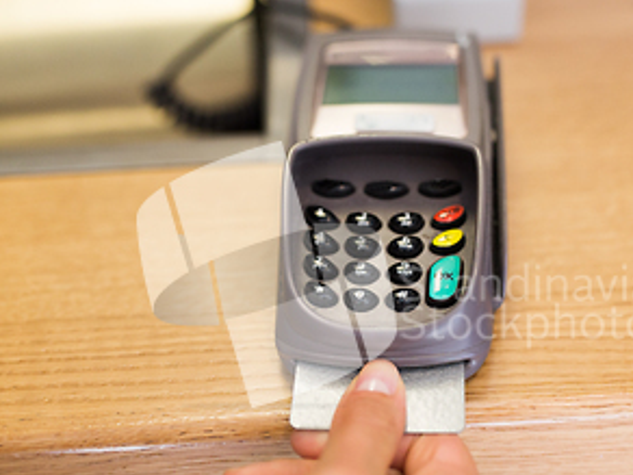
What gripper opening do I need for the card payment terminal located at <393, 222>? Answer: About 9.1 centimeters.
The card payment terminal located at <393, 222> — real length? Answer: About 16.5 centimeters.
